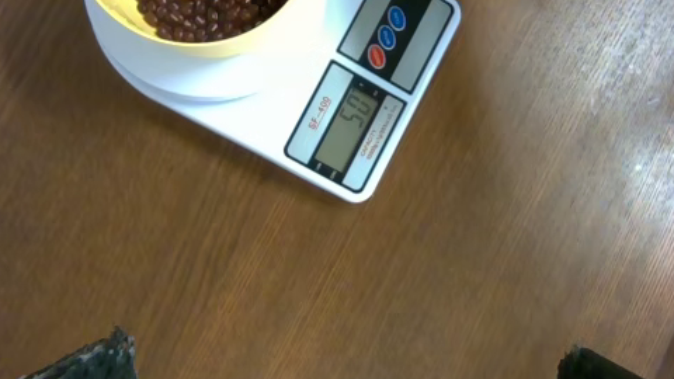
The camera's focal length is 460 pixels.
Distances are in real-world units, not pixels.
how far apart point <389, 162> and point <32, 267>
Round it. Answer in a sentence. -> That's roughly 24 centimeters.
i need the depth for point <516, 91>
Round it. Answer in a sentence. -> Its depth is about 32 centimeters.
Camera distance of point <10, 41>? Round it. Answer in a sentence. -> Point <10, 41> sits about 31 centimeters away.
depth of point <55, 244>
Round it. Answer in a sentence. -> That's 30 centimeters.
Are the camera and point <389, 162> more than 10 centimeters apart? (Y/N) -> Y
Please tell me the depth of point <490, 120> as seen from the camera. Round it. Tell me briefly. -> 32 centimeters from the camera.
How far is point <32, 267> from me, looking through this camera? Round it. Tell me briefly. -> Estimated at 29 centimeters.
